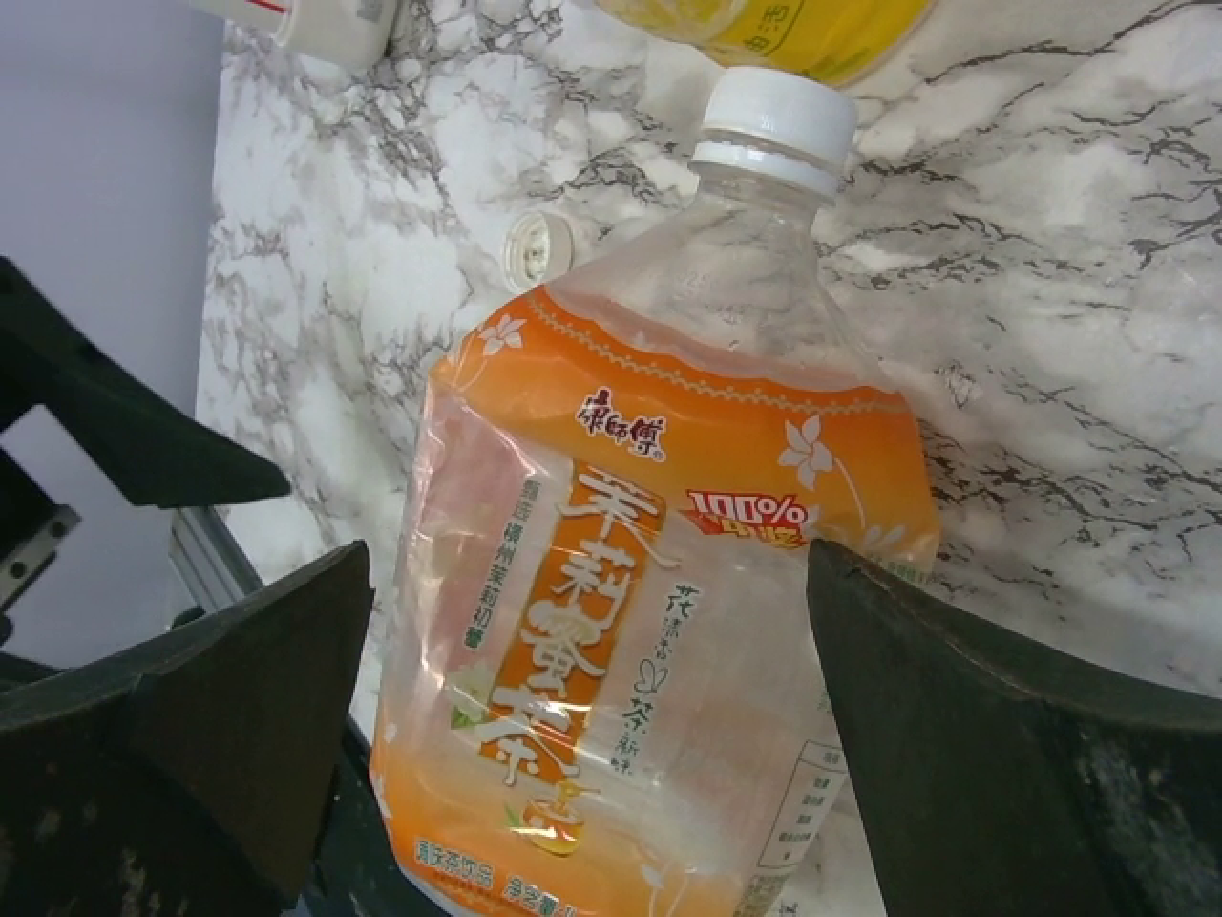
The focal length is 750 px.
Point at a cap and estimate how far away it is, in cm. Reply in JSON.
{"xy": [804, 123], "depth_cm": 13.5}
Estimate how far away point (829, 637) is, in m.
0.133
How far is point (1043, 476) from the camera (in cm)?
15.5
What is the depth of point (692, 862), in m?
0.155
